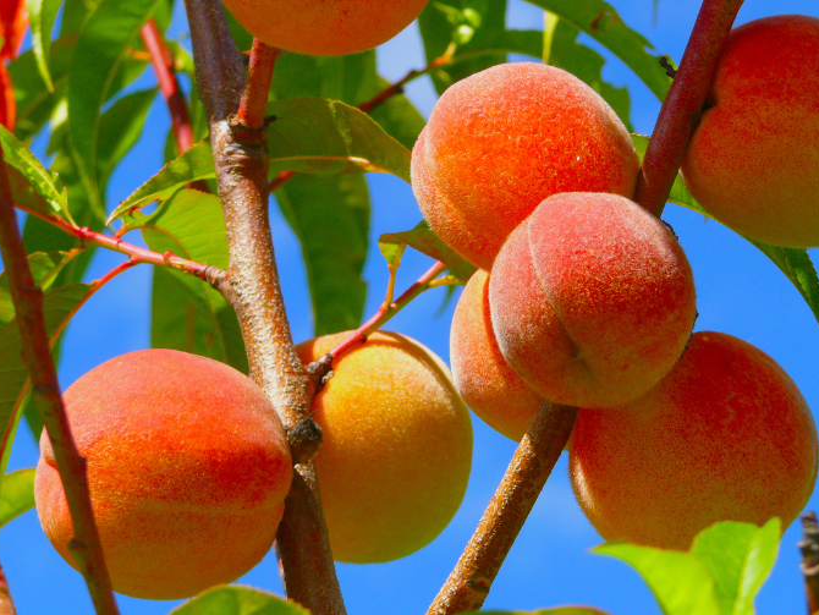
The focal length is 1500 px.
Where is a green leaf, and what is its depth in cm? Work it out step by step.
Position in the image: (292, 149)
Edges: (111, 213), (385, 132)
Span in the image = sqrt((385 - 111)^2 + (213 - 132)^2) = 286 px
Physical span: about 9.6 cm
Distance from the camera = focal length * physical span / span in the image = 1500 * 9.6 / 286 = 50.3 cm
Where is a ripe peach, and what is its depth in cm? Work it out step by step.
Position in the image: (170, 471)
Edges: (128, 353), (212, 583)
Span in the image = sqrt((212 - 128)^2 + (583 - 353)^2) = 245 px
Physical span: about 6.7 cm
Distance from the camera = focal length * physical span / span in the image = 1500 * 6.7 / 245 = 41.0 cm
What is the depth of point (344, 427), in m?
0.473
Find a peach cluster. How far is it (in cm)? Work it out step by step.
Position in the image: (599, 317)
Edges: (449, 89), (735, 519)
Span in the image = sqrt((735 - 449)^2 + (519 - 89)^2) = 516 px
Physical span: about 13.6 cm
Distance from the camera = focal length * physical span / span in the image = 1500 * 13.6 / 516 = 39.5 cm
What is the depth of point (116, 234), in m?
0.499
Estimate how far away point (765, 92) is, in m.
0.386
